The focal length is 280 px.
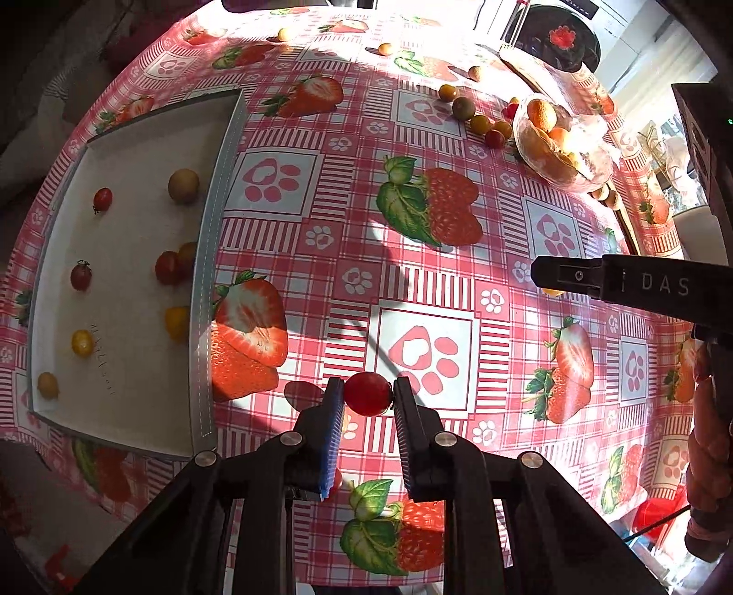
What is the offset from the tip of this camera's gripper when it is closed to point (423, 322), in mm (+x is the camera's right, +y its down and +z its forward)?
(36, -28, 56)

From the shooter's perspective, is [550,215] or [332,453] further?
[550,215]

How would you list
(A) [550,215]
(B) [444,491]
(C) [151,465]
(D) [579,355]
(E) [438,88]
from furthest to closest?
(E) [438,88], (A) [550,215], (D) [579,355], (C) [151,465], (B) [444,491]

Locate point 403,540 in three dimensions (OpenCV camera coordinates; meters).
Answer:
(0.024, 0.160, 0.150)

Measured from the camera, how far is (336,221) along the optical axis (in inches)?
7.71

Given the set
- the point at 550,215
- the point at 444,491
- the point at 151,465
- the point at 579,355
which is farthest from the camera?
the point at 550,215

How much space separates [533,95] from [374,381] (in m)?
0.334

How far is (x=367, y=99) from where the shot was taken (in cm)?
23.2

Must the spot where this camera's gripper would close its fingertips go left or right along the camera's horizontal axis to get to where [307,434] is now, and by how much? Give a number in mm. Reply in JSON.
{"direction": "left", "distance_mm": 20}

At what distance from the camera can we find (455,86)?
257mm

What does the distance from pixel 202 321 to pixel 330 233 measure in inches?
4.14

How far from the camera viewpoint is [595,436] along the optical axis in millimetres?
181

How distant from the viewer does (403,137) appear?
0.728 ft

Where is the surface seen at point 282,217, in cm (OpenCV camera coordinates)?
(-6.3, -7.0, 19.3)

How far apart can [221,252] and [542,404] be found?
268mm

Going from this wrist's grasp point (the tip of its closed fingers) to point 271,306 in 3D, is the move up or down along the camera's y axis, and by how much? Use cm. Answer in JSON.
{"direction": "up", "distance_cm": 3.8}

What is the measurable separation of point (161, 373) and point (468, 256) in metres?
0.239

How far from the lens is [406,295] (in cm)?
18.9

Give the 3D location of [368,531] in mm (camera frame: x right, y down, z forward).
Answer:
(-1, 149, 151)

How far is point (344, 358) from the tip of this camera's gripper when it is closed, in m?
0.049

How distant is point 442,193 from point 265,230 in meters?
0.143

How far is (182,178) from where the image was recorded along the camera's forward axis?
0.531 ft

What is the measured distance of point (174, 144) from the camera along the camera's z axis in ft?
0.633

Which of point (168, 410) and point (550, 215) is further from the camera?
point (550, 215)

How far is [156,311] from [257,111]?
0.212 meters

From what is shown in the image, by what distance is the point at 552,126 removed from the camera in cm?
21.0
